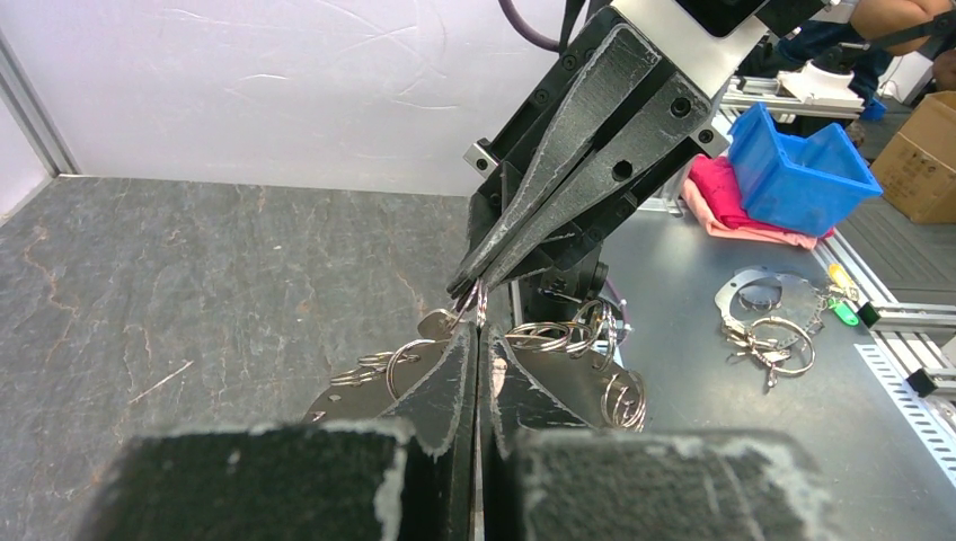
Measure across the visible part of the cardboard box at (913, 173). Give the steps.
Actual size ≈ 54.1 cm
Opposite edges: (913, 113), (913, 221)
Size in pixels = 221 − 113 = 108 px
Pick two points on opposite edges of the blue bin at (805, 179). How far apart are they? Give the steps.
Actual size ≈ 24.6 cm
Opposite edges: (750, 108), (833, 226)
Size in pixels = √((833 − 750)² + (226 − 108)²) = 144 px
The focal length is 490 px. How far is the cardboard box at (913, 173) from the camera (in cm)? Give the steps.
Depth = focal length × actual size ÷ size in pixels = 490 × 54.1 ÷ 108 = 245.5 cm
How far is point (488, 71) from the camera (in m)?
0.717
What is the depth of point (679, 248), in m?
0.772
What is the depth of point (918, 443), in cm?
55.6
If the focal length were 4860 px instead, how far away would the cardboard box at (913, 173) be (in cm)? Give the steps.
Depth = focal length × actual size ÷ size in pixels = 4860 × 54.1 ÷ 108 = 2434.5 cm
